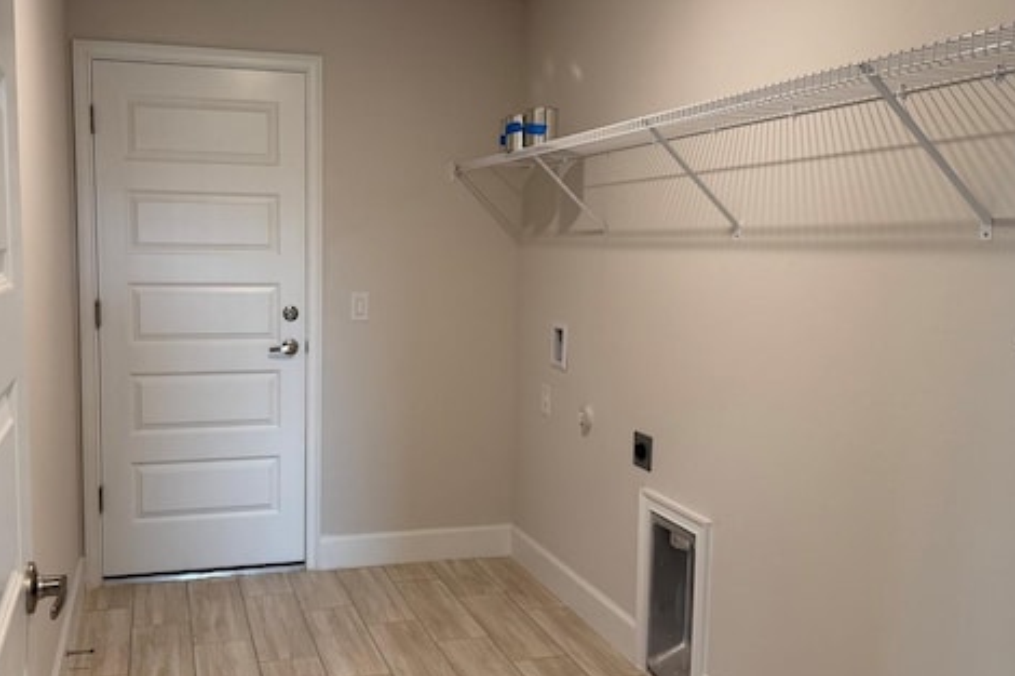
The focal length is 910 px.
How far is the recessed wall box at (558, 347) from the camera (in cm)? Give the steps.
Endpoints: (559, 325), (558, 369)
Physical size ≈ 17.6 cm
Size in the image = √((559 - 558)² + (369 - 325)²) = 44 px
Distance from the camera = focal length · physical size / size in the image = 910 · 17.6 / 44 = 364.0 cm
